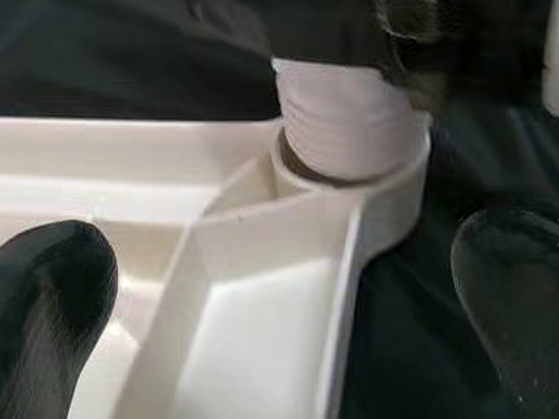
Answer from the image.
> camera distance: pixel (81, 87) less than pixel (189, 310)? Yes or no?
no
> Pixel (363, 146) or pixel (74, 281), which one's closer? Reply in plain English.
Pixel (74, 281) is the nearer one.
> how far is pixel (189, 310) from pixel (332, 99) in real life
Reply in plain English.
Just about 80 mm.
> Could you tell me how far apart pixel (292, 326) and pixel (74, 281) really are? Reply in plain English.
Straight line: 115 mm.
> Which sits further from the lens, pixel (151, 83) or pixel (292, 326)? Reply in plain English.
Pixel (151, 83), it's more distant.
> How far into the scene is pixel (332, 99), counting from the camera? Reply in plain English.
Roughly 178 mm from the viewpoint.
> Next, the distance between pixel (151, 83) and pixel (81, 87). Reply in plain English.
I'd say 37 mm.
